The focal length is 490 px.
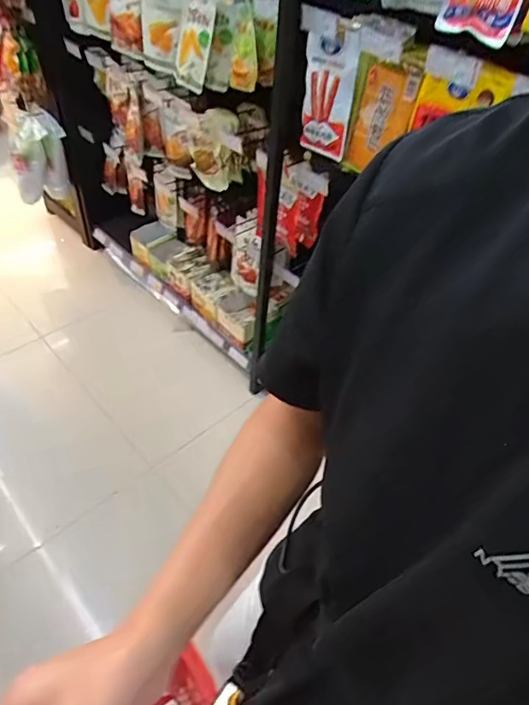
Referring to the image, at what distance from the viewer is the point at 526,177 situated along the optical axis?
0.683ft

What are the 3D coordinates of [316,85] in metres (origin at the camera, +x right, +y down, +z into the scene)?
(0.111, -0.571, 1.036)

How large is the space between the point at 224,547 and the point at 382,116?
0.950m

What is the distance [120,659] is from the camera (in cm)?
32.6

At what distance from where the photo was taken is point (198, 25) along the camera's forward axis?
1.183m

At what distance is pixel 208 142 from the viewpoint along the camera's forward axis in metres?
1.409

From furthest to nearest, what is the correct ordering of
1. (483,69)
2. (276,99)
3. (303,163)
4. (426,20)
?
(303,163)
(276,99)
(426,20)
(483,69)

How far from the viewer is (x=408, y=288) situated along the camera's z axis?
23.9cm

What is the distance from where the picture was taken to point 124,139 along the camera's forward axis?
1.816 metres

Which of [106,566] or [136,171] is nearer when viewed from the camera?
[106,566]

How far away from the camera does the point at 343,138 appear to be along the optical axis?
109.0 cm

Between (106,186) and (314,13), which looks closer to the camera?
(314,13)

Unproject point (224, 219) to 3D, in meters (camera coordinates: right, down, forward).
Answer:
(-0.143, -0.474, 1.730)

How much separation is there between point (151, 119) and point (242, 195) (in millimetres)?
373

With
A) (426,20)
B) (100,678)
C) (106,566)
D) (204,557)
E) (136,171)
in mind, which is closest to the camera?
(100,678)

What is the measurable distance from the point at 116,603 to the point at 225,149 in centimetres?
143.2

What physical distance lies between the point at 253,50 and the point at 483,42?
22.95 inches

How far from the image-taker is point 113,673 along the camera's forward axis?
0.320 meters

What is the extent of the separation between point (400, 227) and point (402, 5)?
2.587 ft

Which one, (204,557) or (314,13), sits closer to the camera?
(204,557)

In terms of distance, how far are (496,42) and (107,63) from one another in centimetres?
125.2

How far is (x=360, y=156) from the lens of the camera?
1101mm

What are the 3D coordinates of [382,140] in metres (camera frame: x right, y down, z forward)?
(0.254, -0.458, 1.047)
